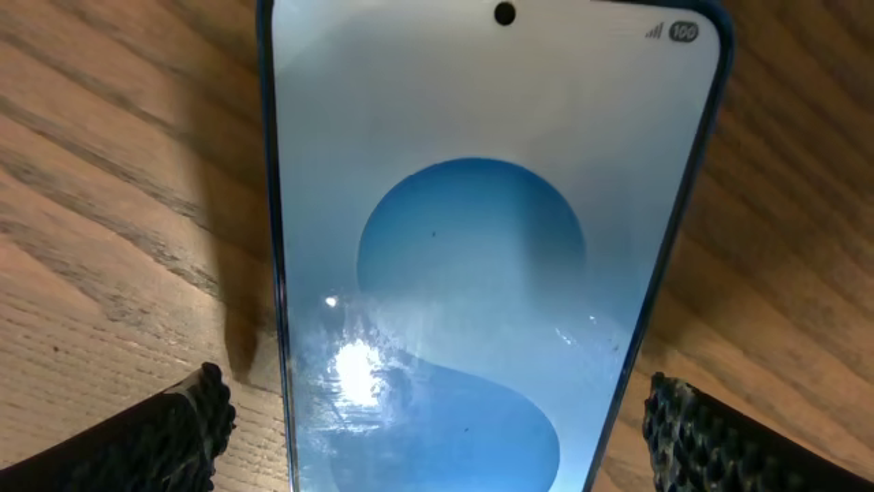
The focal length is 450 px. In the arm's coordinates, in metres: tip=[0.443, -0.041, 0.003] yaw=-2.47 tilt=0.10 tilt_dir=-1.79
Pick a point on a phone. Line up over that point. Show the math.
Phone: at (486, 127)
Going straight down, the gripper lands at: (436, 402)
Offset right in the image ≈ 0.008 m
Offset up in the image ≈ 0.058 m
Image right, in the arm's axes = (cos(yaw), sin(yaw)) = (cos(-2.47), sin(-2.47)) = (-0.783, -0.622)
Image up, in the arm's axes = (-sin(yaw), cos(yaw)) = (0.622, -0.783)
Move = offset right · image right + offset up · image up = 0.008 · (-0.783, -0.622) + 0.058 · (0.622, -0.783) = (0.030, -0.050) m
Target = tip + move = (0.443, -0.041) + (0.030, -0.050) = (0.473, -0.091) m
Distance to move = √(0.030² + (-0.050)²) = 0.058 m
Lined up before the move (within 0.02 m)? 0.058 ≥ 0.02, so no
